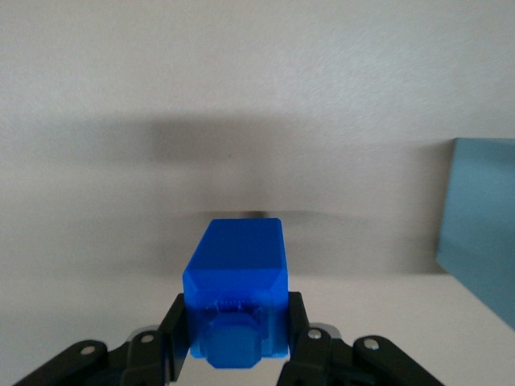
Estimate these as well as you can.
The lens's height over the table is 21.1 cm.
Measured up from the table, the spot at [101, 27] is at 0.0 cm.
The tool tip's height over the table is 7.5 cm.
